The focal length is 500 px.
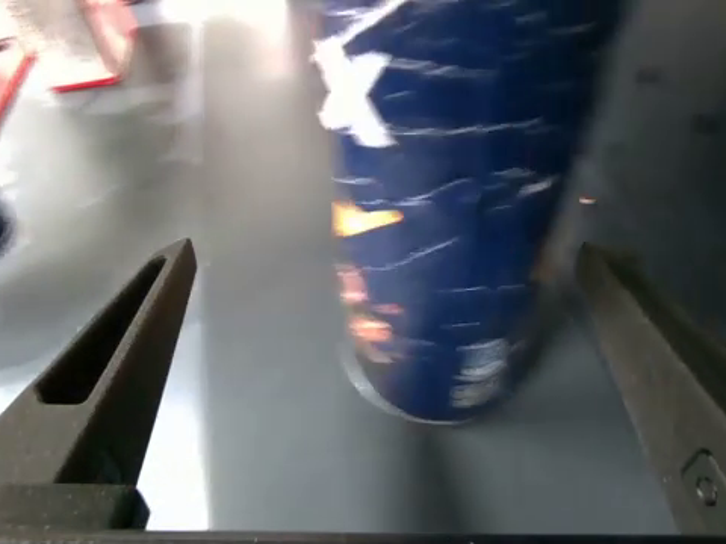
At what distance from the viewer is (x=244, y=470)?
0.156 metres

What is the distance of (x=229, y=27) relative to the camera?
0.393m

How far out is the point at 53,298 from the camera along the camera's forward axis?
0.210 metres

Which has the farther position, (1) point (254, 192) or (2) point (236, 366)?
(1) point (254, 192)

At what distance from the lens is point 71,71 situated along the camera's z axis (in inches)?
13.35

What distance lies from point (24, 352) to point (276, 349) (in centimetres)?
10.2

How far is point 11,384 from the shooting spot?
0.605 feet

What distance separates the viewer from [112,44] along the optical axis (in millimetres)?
348

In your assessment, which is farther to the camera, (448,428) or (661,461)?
(448,428)

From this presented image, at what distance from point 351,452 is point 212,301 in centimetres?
8.7

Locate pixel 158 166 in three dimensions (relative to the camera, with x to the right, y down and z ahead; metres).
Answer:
(-0.114, -0.058, 0.270)

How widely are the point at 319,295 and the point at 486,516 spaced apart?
0.327 feet

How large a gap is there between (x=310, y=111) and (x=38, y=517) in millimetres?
274

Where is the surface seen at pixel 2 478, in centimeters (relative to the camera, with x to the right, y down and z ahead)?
(-4.7, 2.7, 6.3)

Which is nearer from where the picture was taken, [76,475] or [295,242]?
[76,475]

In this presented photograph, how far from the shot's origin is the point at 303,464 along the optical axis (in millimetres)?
157

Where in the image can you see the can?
(460, 212)

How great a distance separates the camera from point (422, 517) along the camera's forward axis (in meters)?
0.145
